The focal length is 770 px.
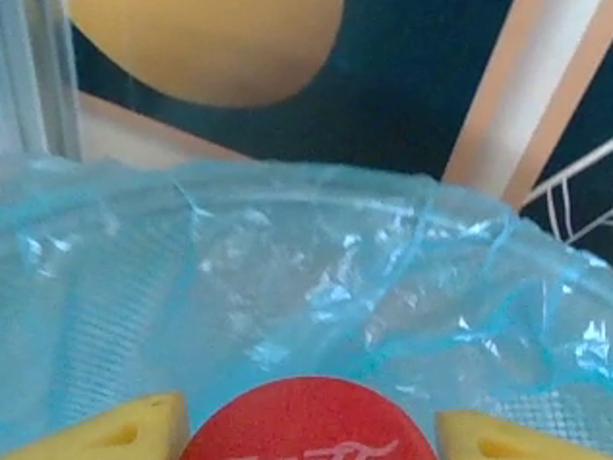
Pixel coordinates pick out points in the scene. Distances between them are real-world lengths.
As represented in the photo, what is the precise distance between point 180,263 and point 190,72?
0.225 metres

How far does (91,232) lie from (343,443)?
0.120 m

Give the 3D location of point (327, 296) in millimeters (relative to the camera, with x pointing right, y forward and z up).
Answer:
(6, 208, -18)

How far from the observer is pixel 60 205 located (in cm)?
18.5

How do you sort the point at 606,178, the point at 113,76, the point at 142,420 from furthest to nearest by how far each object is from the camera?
the point at 113,76, the point at 606,178, the point at 142,420

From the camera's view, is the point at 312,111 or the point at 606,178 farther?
the point at 312,111

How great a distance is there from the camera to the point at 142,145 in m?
0.462

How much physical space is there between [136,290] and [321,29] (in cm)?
19.2

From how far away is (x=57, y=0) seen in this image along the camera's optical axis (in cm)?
39.2

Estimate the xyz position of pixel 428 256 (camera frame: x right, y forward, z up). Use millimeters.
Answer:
(32, 203, -7)

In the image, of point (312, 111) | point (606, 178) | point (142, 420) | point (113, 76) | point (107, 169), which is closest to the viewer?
point (142, 420)

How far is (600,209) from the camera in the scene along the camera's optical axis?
366mm

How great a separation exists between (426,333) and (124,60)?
271mm

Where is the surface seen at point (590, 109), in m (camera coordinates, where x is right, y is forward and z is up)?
(0.122, 0.327, 0.052)

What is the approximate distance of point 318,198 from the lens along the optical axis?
200 mm

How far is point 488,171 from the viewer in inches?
14.72

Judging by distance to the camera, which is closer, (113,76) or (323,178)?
(323,178)

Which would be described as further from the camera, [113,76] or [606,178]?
[113,76]

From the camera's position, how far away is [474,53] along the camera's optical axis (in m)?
0.328

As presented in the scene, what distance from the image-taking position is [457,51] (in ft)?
1.083

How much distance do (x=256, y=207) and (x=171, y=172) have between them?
0.024 m

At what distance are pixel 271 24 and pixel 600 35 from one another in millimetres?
147

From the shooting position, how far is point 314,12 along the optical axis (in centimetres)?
34.3
